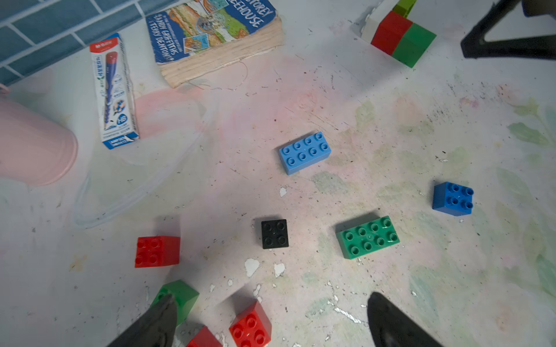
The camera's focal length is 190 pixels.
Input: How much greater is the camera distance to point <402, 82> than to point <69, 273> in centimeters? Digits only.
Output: 4.7
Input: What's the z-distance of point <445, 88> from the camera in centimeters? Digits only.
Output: 29.8
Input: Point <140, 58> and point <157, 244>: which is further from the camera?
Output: point <140, 58>
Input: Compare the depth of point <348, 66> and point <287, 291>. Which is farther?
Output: point <348, 66>
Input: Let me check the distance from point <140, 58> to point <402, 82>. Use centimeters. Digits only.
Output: 43.6
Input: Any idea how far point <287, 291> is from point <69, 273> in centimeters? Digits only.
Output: 28.7
